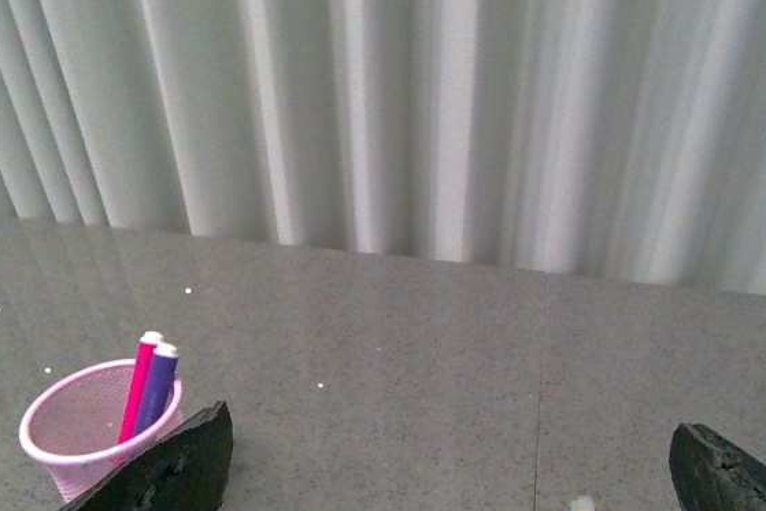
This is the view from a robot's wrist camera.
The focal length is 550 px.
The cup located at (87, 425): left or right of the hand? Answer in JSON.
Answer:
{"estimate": "left"}
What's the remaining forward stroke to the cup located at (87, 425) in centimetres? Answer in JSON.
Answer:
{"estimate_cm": 18.7}
